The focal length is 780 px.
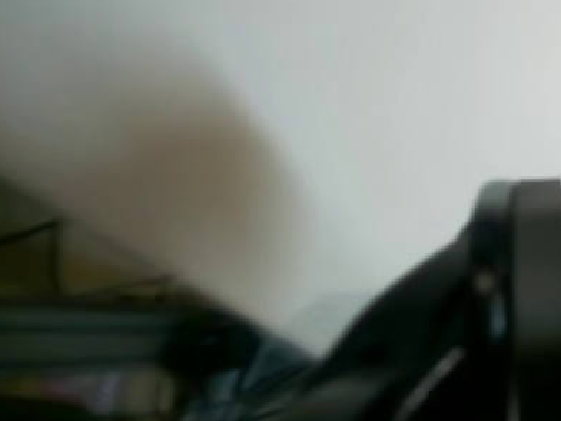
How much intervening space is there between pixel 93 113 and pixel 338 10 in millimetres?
79

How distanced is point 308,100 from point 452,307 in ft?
0.514

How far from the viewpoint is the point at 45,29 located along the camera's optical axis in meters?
0.276

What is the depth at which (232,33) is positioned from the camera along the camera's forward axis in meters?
0.254

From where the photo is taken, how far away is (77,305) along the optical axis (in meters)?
0.663

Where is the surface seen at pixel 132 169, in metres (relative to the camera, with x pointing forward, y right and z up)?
(0.256, -0.040, 0.011)

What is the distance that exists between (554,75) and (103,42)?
0.452ft

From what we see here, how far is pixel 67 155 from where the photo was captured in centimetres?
26.3

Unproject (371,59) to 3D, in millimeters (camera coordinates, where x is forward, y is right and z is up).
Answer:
(234, 27, 44)

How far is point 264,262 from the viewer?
0.234 metres

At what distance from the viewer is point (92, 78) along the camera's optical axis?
0.267 meters

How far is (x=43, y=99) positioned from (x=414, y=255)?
0.407 feet

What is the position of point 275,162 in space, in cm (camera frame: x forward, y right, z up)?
(24.0, 0.0, 1.4)

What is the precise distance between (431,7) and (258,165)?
0.223 feet

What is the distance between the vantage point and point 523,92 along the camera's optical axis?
21.2cm

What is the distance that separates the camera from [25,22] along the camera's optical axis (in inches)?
10.97

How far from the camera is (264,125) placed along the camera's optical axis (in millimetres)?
244

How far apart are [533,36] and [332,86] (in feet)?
0.197
